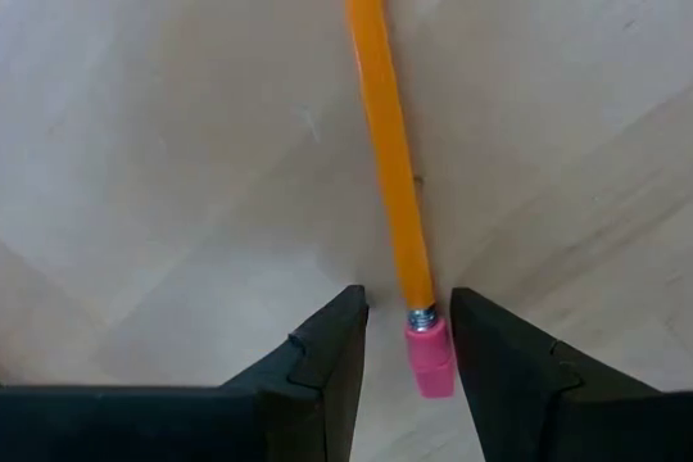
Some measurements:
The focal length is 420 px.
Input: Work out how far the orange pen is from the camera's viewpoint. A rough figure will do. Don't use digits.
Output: Ninety-five millimetres
